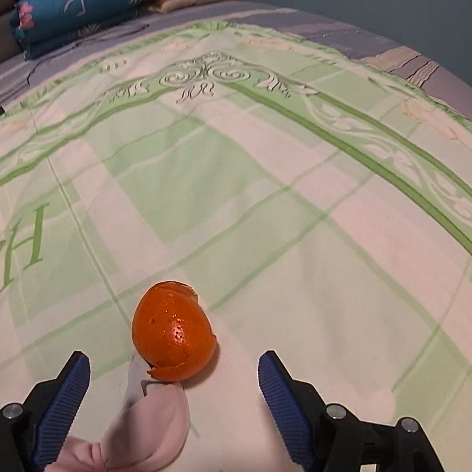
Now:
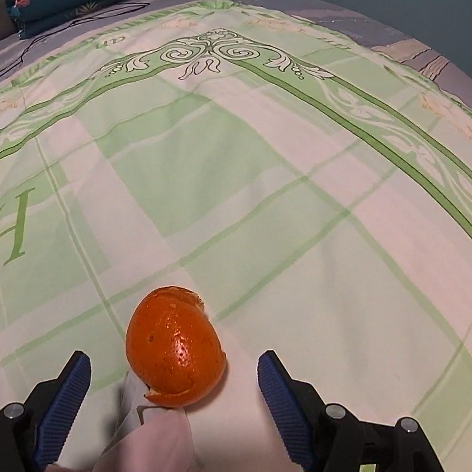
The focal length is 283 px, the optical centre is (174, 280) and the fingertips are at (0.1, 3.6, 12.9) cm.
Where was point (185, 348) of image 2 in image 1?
[180, 327]
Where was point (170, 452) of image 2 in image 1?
[169, 422]
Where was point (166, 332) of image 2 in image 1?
[165, 315]
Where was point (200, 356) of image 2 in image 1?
[193, 334]
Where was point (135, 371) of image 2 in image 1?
[140, 351]
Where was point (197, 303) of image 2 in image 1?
[191, 294]
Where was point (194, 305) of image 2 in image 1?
[189, 296]
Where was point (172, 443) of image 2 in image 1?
[171, 414]
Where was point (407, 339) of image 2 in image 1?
[383, 324]
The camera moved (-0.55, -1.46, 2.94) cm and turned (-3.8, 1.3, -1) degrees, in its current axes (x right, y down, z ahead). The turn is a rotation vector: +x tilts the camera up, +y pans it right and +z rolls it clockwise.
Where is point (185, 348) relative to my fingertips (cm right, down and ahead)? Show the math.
Same point in image 1: (180, 327)
Lens distortion: small
Corrected for the turn = (180, 327) rotated by (3.8, -1.3, 1) degrees = (173, 308)
Disparity in y = 308 − 348 = -40 px
Pixels from centre = 308 − 280 = 28 px
Depth = (focal length × move down − pixels from centre × move ahead) ÷ disparity = (283 × (-1.46) − 28 × 2.94) ÷ (-40) = (-413.18 − 82.32) ÷ (-40) = -495.5 ÷ (-40) = 12.4 cm
Right of the camera = (x − centre x) × depth ÷ focal length = (185 − 174) × 12.4 ÷ 283 = 0.5 cm
Down from the camera = (y − centre y) × depth ÷ focal length = (348 − 280) × 12.4 ÷ 283 = 3.0 cm
Offset = (right, down, depth) − fingertips = (0.5, 3.0, 12.4) − (0.1, 3.6, 12.9) = (0.4, -0.6, -0.5) cm
If I closed now, would that point be between the fingertips? yes
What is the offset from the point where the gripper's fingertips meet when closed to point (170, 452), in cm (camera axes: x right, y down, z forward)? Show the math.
Same point in image 1: (169, 422)
Lens distortion: too large to triangulate
Depth ≈ 12.0 cm
Right of the camera ≈ -0.2 cm
Down from the camera ≈ 8.4 cm
Offset = (right, down, depth) − fingertips = (-0.2, 8.4, 12.0) − (0.1, 3.6, 12.9) = (-0.3, 4.8, -0.9) cm
If I closed now, would that point be between the fingertips? no
